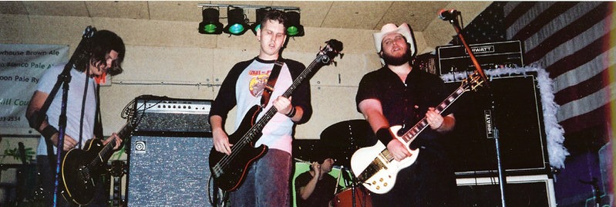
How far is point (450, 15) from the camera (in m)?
3.057
